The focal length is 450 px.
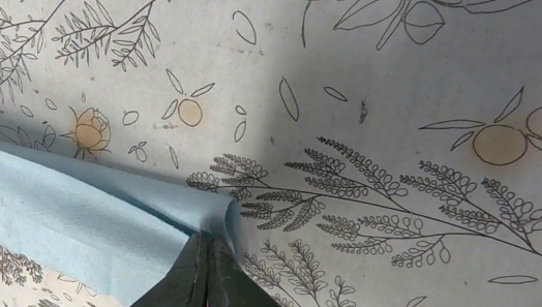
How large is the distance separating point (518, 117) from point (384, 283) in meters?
0.061

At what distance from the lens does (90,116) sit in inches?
6.49

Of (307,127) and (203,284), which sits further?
(307,127)

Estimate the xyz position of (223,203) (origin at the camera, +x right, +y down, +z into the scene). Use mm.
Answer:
(-16, 17, 149)

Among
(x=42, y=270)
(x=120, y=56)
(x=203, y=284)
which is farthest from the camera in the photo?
(x=42, y=270)

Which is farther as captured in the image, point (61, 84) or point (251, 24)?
point (61, 84)

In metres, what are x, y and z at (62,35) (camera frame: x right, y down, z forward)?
(-0.076, -0.044, 0.158)

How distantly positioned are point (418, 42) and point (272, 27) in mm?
39

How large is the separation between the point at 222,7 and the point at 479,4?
66 millimetres

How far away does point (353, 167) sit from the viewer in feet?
0.443

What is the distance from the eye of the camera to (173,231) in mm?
155

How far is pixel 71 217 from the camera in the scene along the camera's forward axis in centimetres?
17.7

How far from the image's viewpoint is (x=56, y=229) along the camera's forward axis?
7.30 inches

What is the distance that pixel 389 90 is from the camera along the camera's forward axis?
125 mm

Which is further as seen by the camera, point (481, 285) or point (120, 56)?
point (120, 56)

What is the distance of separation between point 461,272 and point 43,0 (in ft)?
0.541

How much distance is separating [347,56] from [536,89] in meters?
0.044

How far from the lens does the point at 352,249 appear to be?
0.143 m

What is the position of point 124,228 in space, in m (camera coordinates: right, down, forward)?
(-0.057, 0.029, 0.167)

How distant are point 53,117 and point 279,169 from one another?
97 mm

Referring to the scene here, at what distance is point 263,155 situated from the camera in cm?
14.4

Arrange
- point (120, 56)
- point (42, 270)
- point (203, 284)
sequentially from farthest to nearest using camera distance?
1. point (42, 270)
2. point (120, 56)
3. point (203, 284)

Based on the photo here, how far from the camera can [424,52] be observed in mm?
119
